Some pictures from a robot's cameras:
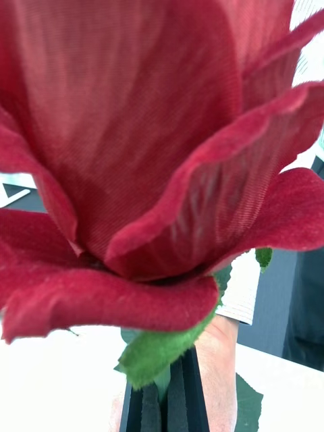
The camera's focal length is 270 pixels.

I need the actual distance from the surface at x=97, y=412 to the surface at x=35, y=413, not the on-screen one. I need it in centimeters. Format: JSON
{"value_cm": 9.0}
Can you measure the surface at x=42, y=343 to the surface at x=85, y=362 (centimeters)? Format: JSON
{"value_cm": 9.6}
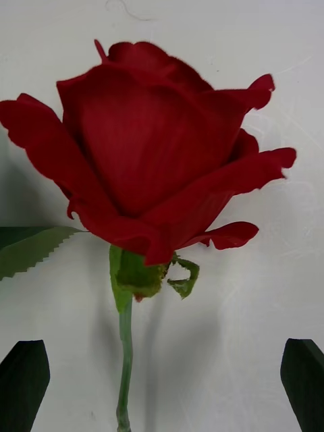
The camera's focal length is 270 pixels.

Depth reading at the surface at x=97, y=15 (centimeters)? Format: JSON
{"value_cm": 12.6}
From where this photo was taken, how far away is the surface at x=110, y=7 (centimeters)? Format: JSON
{"value_cm": 12.6}
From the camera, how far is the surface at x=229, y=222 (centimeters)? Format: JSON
{"value_cm": 13.7}
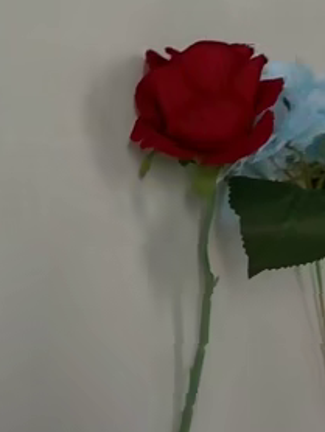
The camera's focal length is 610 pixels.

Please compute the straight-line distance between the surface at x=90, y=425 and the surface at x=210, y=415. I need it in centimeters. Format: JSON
{"value_cm": 8.1}
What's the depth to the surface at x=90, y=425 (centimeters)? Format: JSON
{"value_cm": 34.5}
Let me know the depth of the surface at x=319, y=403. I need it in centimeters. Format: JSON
{"value_cm": 43.8}
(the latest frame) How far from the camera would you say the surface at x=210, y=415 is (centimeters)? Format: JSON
{"value_cm": 38.8}
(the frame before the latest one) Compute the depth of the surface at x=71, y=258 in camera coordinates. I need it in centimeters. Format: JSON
{"value_cm": 13.4}
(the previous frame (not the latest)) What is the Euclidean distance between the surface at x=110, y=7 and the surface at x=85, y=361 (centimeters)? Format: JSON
{"value_cm": 17.9}
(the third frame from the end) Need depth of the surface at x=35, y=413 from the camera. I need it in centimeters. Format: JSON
{"value_cm": 37.3}
